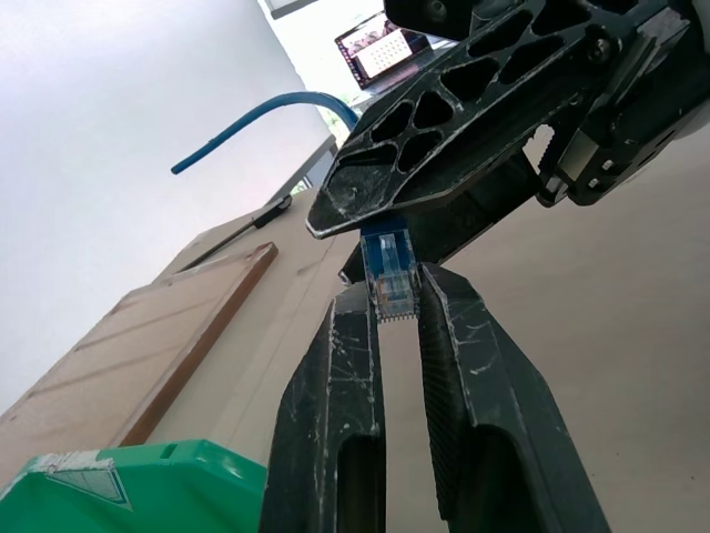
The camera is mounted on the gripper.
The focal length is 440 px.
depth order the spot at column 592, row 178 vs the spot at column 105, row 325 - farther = the spot at column 105, row 325
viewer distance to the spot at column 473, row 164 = 3.5 inches
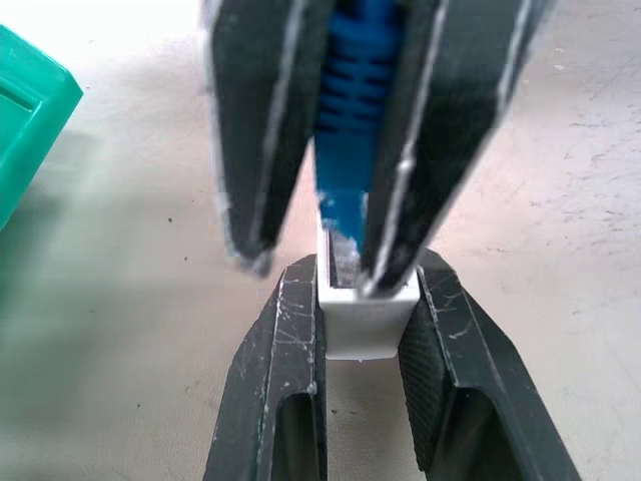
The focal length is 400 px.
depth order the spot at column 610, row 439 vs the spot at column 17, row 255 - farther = the spot at column 17, row 255
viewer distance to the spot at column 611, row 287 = 3.9 inches
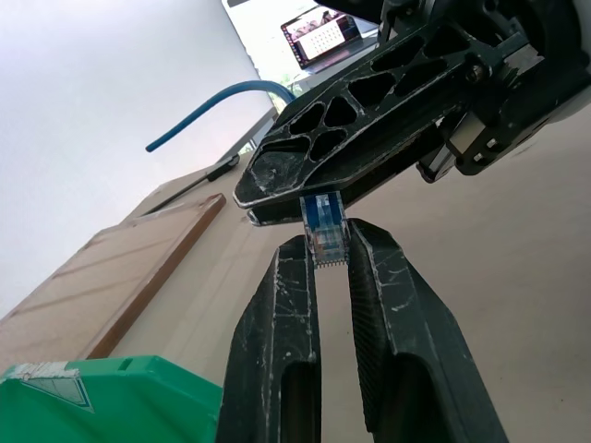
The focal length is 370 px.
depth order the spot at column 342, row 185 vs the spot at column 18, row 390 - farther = the spot at column 18, row 390
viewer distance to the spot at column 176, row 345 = 11.8 inches
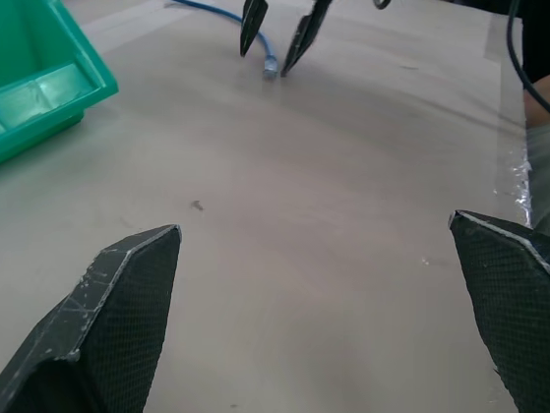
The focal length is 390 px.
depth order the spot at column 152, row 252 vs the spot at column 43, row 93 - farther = the spot at column 43, row 93
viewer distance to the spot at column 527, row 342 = 2.7 inches
